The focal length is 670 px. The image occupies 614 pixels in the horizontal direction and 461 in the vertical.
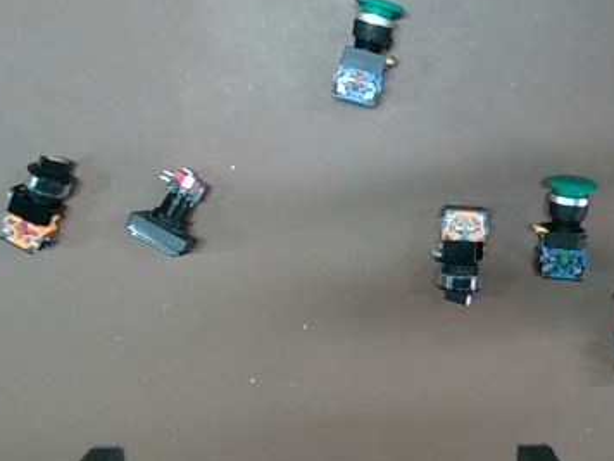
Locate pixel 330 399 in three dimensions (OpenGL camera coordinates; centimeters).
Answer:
(2.1, -14.6, -57.8)

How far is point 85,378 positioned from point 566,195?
17.15 inches

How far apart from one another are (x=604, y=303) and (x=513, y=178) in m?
0.129

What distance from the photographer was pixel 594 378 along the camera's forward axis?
54.2cm

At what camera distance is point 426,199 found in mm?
531

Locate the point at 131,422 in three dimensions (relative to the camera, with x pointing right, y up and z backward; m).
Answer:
(-0.154, -0.170, -0.607)

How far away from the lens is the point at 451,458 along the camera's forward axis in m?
0.574

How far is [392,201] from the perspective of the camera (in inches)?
21.07

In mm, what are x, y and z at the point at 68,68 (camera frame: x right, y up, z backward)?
(-191, 130, -550)

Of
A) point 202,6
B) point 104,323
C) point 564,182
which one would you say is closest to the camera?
point 564,182

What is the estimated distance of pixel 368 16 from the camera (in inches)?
19.07

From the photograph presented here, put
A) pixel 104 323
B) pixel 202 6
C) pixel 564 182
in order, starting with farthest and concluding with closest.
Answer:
pixel 104 323 > pixel 202 6 > pixel 564 182

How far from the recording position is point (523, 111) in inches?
19.95

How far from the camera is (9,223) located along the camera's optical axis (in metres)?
0.555

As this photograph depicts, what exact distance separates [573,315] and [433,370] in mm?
125

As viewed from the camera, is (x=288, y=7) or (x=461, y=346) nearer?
(x=288, y=7)

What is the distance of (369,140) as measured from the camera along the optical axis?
0.528m

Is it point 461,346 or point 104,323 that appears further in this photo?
point 104,323

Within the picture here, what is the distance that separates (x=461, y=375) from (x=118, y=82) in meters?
0.371

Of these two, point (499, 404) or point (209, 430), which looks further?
point (209, 430)

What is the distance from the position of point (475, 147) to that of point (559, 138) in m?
0.066

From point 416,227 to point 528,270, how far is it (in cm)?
9.8

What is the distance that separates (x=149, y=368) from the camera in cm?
59.4
